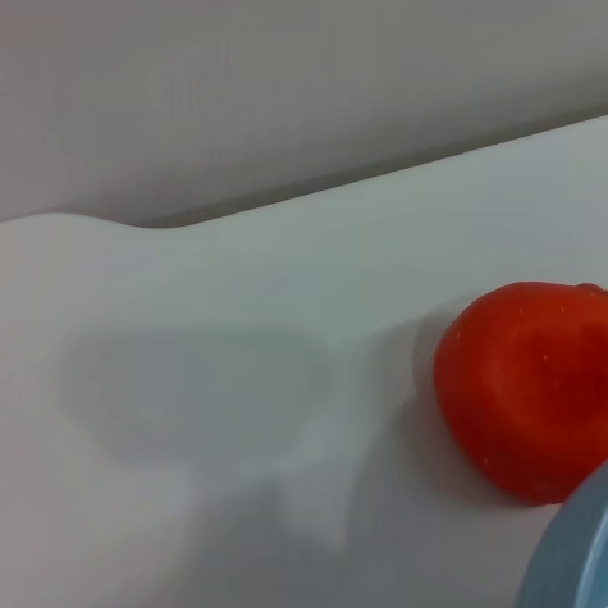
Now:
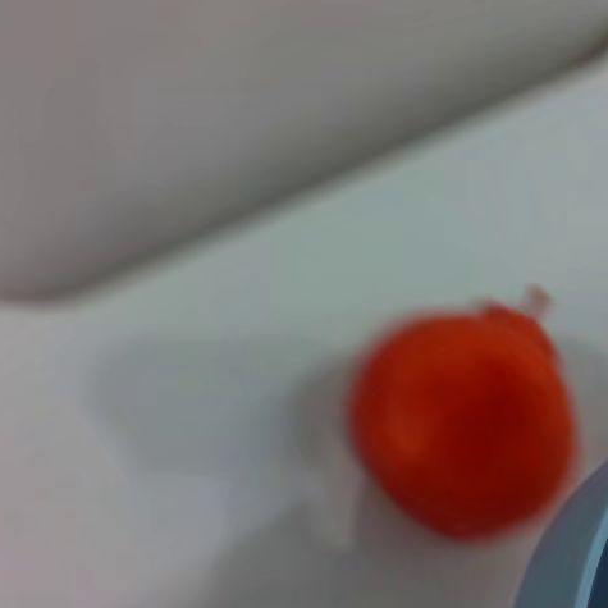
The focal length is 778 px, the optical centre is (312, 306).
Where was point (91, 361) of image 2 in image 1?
[178, 278]
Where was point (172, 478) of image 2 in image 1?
[247, 400]
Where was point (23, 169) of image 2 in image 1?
[152, 73]
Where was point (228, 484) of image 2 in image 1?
[301, 415]
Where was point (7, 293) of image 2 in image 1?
[101, 201]
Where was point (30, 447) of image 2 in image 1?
[111, 350]
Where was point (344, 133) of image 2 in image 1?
[447, 98]
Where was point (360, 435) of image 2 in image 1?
[444, 383]
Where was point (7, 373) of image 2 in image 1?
[94, 276]
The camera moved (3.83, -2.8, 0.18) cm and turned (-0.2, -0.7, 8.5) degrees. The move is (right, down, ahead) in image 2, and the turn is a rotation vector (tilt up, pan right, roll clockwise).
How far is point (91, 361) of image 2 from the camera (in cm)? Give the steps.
Same point in image 1: (178, 278)
Lens distortion: small
Corrected for the turn = (178, 278) rotated by (0.2, 0.7, -8.5) degrees = (185, 295)
Disparity in x = 185 - 91 = 94 px
Pixels from centre = 185 - 312 = -127 px
Depth = (focal length · move right - pixels from centre · move ahead) / disparity = (778 · 3.83 - (-127) · 0.18) / 94 = (2979.74 - (-22.86)) / 94 = 3002.6 / 94 = 31.9 cm
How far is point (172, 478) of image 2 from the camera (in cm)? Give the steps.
Same point in image 1: (247, 400)
Lens distortion: small
Corrected for the turn = (247, 400) rotated by (0.2, 0.7, -8.5) degrees = (271, 405)
Disparity in x = 271 - 172 = 99 px
Pixels from centre = 271 - 312 = -41 px
Depth = (focal length · move right - pixels from centre · move ahead) / disparity = (778 · 3.83 - (-41) · 0.18) / 99 = (2979.74 - (-7.38)) / 99 = 2987.12 / 99 = 30.2 cm
